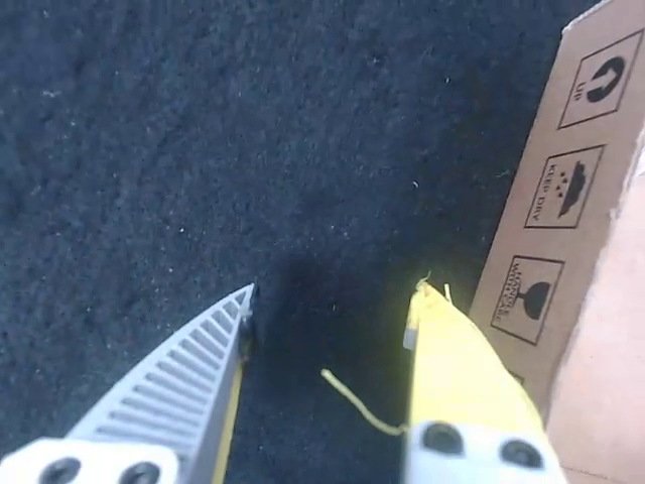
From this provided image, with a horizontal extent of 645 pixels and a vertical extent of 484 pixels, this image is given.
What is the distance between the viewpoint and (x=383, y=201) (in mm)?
147

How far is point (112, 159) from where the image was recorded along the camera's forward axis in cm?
13.5

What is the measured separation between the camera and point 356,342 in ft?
0.485

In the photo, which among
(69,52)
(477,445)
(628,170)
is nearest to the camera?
(477,445)

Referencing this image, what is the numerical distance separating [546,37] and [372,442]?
5.73 inches

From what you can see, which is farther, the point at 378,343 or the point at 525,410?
the point at 378,343

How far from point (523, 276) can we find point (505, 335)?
17 mm

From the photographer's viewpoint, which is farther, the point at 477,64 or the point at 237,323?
the point at 477,64

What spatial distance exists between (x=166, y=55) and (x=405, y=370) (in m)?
0.123

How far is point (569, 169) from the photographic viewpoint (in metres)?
0.121

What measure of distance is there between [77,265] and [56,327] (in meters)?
0.019

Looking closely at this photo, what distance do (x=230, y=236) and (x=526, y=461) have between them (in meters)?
0.096

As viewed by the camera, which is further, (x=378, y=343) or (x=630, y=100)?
(x=378, y=343)

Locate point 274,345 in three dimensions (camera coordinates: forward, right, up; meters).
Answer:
(0.144, -0.011, -0.034)

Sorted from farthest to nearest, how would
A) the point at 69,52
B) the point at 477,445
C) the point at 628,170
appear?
the point at 69,52 → the point at 628,170 → the point at 477,445

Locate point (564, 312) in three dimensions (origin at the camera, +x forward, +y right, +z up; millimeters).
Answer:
(110, 61, -18)

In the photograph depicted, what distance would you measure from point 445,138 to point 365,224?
3.9cm

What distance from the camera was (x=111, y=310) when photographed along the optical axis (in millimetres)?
137

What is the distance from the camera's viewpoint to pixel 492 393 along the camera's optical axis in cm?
8.7

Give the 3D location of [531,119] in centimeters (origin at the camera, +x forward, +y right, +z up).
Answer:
(15.3, 7.4, 3.9)

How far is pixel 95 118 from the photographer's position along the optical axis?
0.134m

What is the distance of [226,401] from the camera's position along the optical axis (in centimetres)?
9.6

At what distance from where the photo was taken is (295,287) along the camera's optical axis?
144 mm
